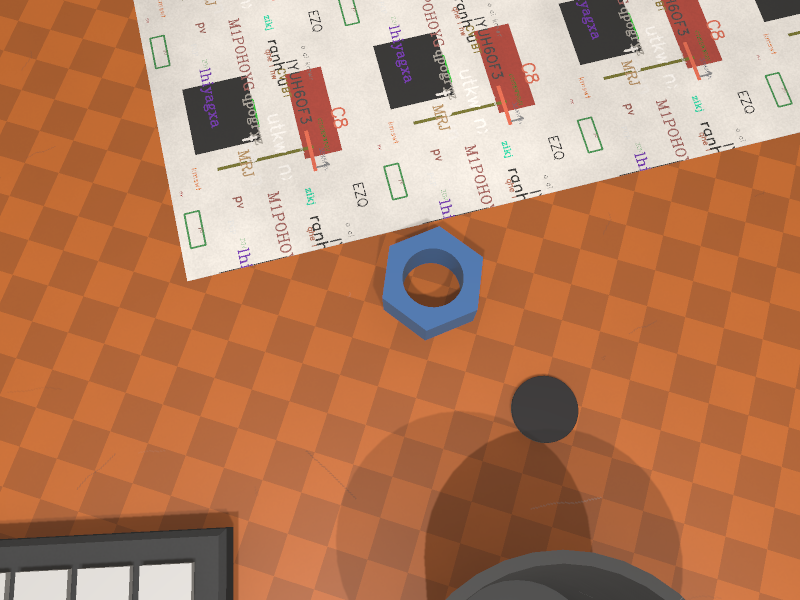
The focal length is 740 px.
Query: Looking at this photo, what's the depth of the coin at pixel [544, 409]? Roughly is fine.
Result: around 25 cm
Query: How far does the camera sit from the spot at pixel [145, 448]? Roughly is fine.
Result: around 25 cm
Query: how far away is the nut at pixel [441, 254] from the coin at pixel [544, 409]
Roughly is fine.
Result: around 6 cm
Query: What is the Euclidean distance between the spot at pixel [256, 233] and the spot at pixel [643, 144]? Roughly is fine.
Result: around 15 cm
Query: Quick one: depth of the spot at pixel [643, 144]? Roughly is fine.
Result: around 28 cm
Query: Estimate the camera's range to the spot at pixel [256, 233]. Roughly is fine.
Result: around 27 cm
